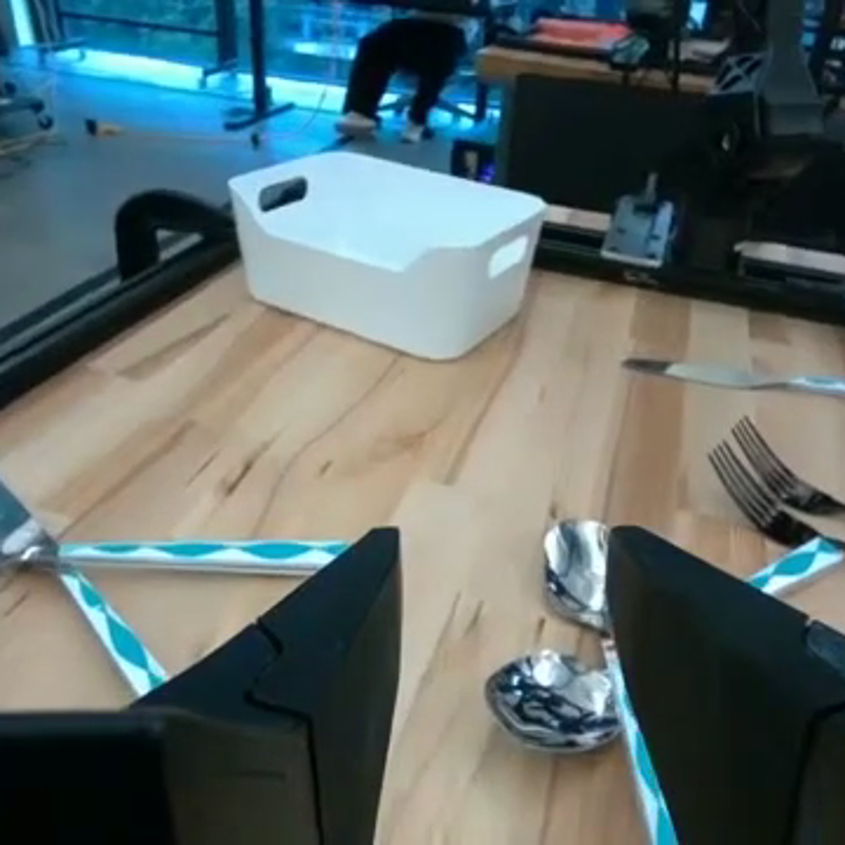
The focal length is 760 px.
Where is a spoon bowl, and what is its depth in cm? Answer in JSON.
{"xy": [552, 695], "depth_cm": 26.8}
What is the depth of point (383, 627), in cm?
8.5
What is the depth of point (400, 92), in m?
3.678
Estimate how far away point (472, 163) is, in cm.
252.2
